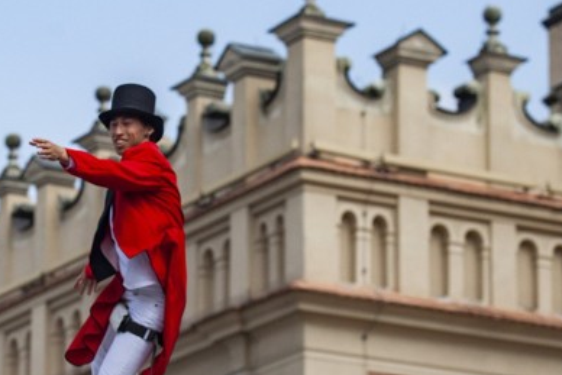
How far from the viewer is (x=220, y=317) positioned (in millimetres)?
30645

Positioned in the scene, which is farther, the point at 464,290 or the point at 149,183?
the point at 464,290

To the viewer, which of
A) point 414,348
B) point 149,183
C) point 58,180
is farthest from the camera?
point 58,180

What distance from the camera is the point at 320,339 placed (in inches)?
1164

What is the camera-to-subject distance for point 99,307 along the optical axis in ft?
34.4

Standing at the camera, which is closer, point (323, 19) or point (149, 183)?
point (149, 183)

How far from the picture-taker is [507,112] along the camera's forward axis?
104ft

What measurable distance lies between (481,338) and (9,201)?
8.95 m

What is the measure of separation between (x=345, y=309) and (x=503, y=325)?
6.09 ft

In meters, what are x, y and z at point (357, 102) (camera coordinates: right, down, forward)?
(0.82, -0.92, 30.93)

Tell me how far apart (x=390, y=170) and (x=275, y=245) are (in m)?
1.48

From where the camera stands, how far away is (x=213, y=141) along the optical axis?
3215 centimetres

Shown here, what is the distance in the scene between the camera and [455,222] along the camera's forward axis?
30893 mm

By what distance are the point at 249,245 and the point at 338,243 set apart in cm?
120

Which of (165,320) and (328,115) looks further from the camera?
(328,115)

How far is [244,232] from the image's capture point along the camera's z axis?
30.9 metres

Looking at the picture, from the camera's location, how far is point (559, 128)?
3205 centimetres

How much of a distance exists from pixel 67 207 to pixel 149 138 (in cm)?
2531

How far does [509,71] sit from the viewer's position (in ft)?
104

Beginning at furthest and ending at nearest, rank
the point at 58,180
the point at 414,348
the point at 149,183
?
1. the point at 58,180
2. the point at 414,348
3. the point at 149,183

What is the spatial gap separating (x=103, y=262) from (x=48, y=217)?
2531 centimetres

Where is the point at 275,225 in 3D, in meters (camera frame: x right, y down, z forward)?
(-0.05, 0.40, 30.56)

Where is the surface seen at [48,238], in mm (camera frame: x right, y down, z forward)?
(-2911, 633, 35654)
